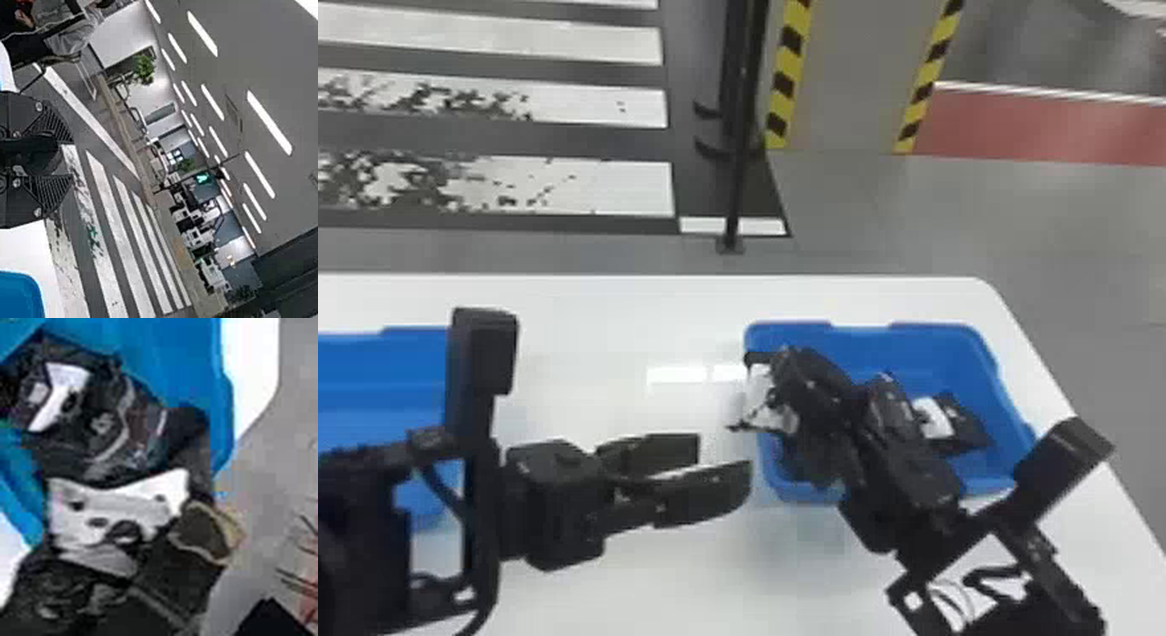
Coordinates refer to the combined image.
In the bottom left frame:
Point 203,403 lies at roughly 565 millimetres from the camera.
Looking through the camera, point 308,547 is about 5029 millimetres away.
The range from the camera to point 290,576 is 5109 millimetres.
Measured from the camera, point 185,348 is 517 millimetres away.
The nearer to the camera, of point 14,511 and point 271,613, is point 14,511.
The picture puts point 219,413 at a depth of 567 millimetres.
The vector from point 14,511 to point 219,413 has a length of 246 millimetres.
